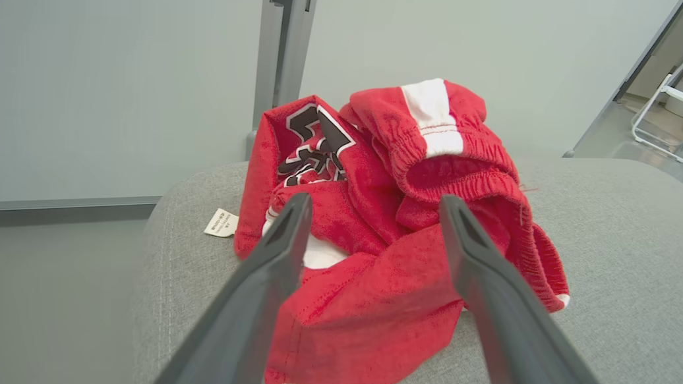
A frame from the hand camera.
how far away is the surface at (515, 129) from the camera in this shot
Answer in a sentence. From the lens, the surface at (515, 129) is about 872 mm away.
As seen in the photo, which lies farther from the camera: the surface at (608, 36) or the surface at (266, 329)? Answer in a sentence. Depth comparison of the surface at (608, 36) and the surface at (266, 329): the farther is the surface at (608, 36).
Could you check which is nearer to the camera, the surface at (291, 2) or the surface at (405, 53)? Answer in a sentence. Of the two, the surface at (291, 2) and the surface at (405, 53), the one nearest the camera is the surface at (291, 2).
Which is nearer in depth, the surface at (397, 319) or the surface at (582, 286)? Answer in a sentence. Between the surface at (397, 319) and the surface at (582, 286), the one more in the foreground is the surface at (397, 319).
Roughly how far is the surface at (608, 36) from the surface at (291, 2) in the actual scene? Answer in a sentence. The surface at (291, 2) lies at a distance from the surface at (608, 36) of about 798 mm.
